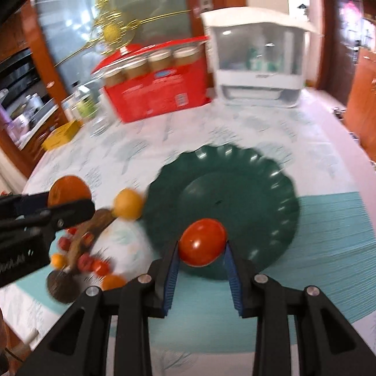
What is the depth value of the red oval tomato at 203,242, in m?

Looks like 0.106 meters.

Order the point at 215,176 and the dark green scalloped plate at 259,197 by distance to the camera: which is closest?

The dark green scalloped plate at 259,197 sits closer.

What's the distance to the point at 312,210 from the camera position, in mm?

It's about 236 millimeters away.

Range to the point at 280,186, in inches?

The point at 280,186 sits about 10.0 inches away.

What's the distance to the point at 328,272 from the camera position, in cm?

Estimated at 17.0 centimeters.

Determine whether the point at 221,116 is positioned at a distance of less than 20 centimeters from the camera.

no

